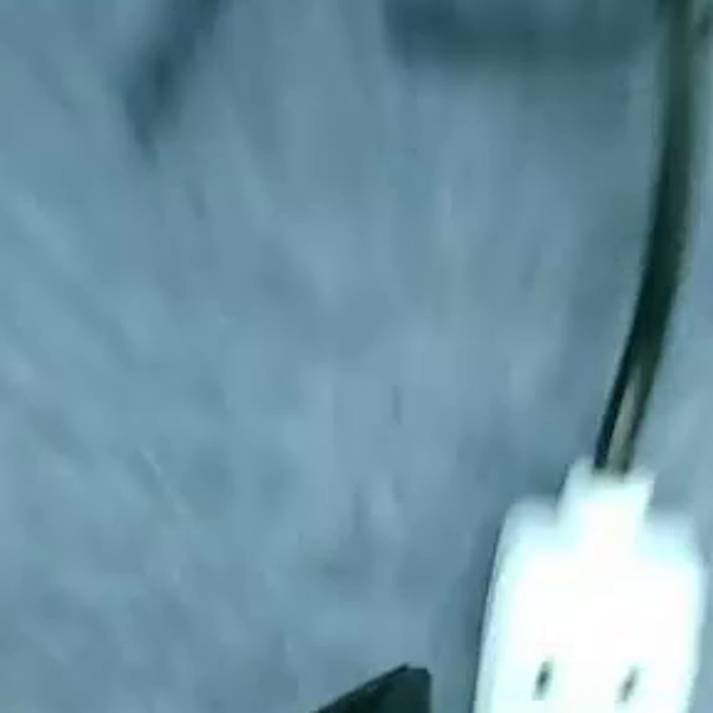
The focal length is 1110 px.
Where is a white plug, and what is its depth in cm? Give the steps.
Pixel: (598, 588)
Edge pixels: (481, 654), (691, 683)
Size in the image = √((691 - 481)² + (683 - 654)²) = 212 px
Real size ≈ 3.1 cm
Depth = focal length · real size / size in the image = 1110 · 3.1 / 212 = 16.2 cm
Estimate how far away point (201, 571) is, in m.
0.179
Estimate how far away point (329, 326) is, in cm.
16.3
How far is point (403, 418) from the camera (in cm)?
16.9
